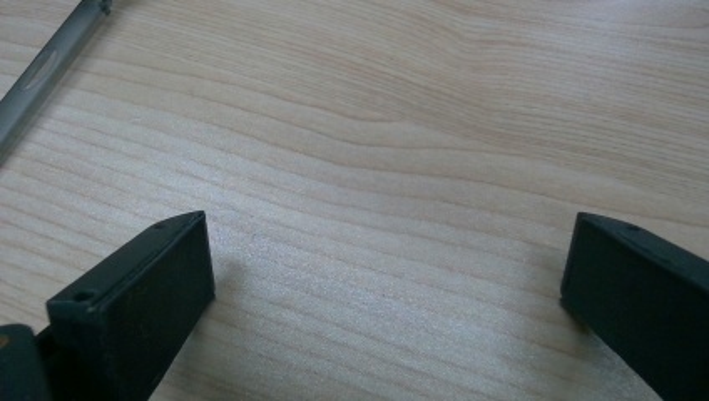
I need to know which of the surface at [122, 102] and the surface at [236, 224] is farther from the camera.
surface at [122, 102]
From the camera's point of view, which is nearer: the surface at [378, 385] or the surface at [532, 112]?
surface at [378, 385]
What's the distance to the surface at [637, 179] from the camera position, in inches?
4.4
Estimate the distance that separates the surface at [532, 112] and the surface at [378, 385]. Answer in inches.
3.9
